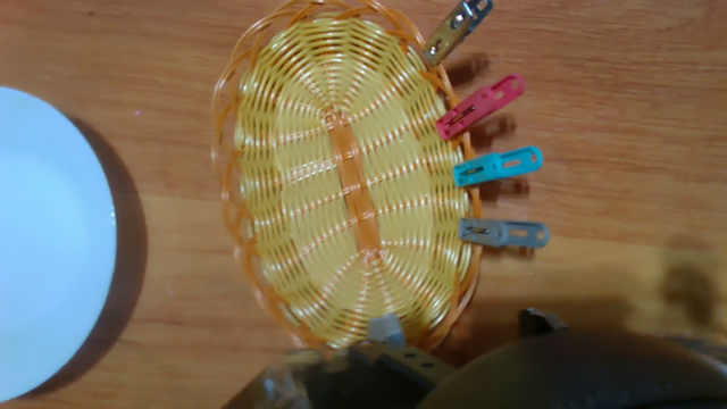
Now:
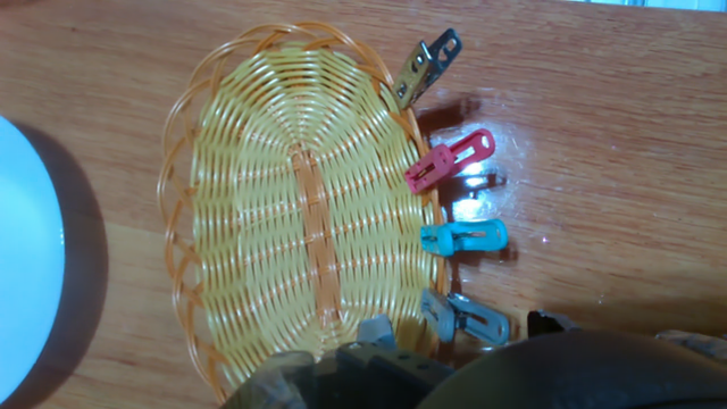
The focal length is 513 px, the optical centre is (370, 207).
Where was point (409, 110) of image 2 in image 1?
[440, 66]
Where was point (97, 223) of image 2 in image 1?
[133, 196]
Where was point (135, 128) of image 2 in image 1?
[164, 104]
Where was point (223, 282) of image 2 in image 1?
[272, 235]
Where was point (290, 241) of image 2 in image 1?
[329, 194]
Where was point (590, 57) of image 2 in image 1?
[576, 18]
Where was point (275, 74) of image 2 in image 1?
[306, 44]
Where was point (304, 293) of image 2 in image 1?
[346, 239]
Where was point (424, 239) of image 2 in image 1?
[461, 174]
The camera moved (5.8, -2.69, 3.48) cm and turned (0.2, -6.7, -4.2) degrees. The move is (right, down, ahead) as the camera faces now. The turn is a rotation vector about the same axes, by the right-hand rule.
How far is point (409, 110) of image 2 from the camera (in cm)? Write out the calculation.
Same point in image 1: (440, 66)
Lens distortion: small
Corrected for the turn = (440, 66) rotated by (-0.2, 6.7, 4.2) degrees = (513, 72)
Disparity in x = 513 − 409 = 104 px
Pixels from centre = 513 − 370 = 143 px
Depth = (focal length × move right − pixels from centre × move ahead) ÷ disparity = (513 × 5.8 − 143 × 3.48) ÷ 104 = (2975.4 − 497.64) ÷ 104 = 2477.76 ÷ 104 = 23.8 cm
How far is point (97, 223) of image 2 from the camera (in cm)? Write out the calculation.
Same point in image 1: (133, 196)
Lens distortion: small
Corrected for the turn = (133, 196) rotated by (-0.2, 6.7, 4.2) degrees = (204, 184)
Disparity in x = 204 − 97 = 107 px
Pixels from centre = 204 − 370 = -166 px
Depth = (focal length × move right − pixels from centre × move ahead) ÷ disparity = (513 × 5.8 − (-166) × 3.48) ÷ 107 = (2975.4 − (-577.68)) ÷ 107 = 3553.08 ÷ 107 = 33.2 cm
